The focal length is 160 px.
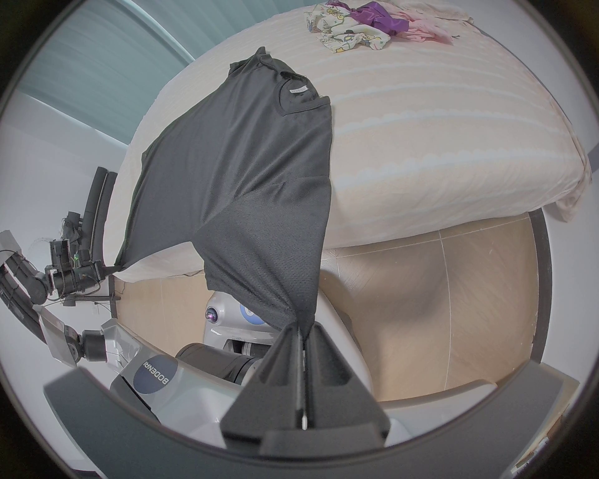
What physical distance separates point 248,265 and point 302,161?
0.451ft

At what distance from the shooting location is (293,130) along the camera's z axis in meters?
0.204

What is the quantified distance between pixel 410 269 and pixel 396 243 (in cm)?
10.3

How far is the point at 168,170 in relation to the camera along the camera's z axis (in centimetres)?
29.8

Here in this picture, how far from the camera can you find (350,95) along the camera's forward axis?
197 mm

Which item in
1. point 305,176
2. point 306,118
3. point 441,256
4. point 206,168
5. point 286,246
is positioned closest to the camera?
point 286,246

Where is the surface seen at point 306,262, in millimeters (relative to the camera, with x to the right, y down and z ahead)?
(6, 19, 130)

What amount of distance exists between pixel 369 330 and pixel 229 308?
0.464 meters

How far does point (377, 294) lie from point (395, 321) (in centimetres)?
11.6

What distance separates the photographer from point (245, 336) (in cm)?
37.7

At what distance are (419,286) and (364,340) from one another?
26.7 centimetres

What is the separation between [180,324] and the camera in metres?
0.791

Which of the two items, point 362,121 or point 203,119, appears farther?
point 203,119

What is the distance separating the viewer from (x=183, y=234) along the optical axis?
0.785 feet

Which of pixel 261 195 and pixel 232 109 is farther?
pixel 232 109

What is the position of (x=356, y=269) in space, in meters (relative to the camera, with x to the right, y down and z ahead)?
(0.205, 0.105, 0.550)

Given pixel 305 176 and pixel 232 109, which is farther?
pixel 232 109

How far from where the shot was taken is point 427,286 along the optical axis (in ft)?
1.500

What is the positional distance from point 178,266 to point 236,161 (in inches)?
14.05

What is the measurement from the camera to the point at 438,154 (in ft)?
0.486

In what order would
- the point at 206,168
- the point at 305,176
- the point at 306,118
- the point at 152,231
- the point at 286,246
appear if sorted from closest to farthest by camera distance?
the point at 286,246
the point at 305,176
the point at 306,118
the point at 206,168
the point at 152,231

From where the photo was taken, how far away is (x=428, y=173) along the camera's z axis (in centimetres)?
15.6

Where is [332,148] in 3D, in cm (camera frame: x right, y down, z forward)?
(4.3, -12.0, 19.3)
